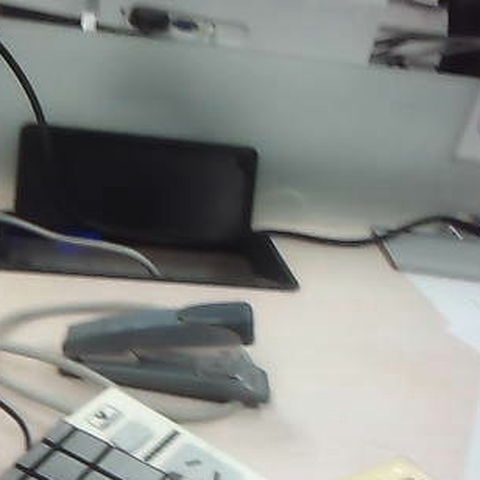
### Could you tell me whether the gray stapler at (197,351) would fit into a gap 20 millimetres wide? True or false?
false

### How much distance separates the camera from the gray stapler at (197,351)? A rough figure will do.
around 441 millimetres

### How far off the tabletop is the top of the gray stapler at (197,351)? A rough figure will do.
around 59 millimetres

